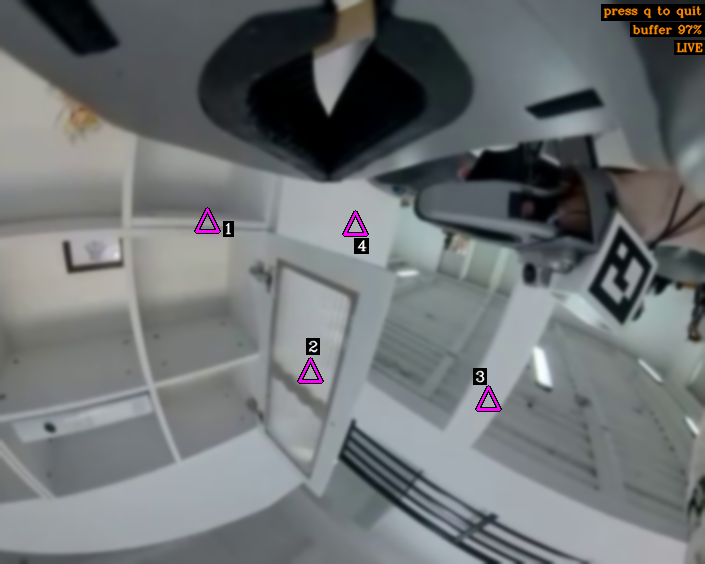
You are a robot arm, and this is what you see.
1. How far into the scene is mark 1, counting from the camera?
About 13.6 inches from the camera.
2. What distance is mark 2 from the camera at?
About 16.5 inches.
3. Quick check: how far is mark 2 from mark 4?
Around 30.8 inches, point to point.
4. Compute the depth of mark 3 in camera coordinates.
It's roughly 44.3 inches from the lens.
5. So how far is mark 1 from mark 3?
Around 59.5 inches, point to point.
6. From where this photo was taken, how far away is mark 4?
Maybe 41.4 inches.
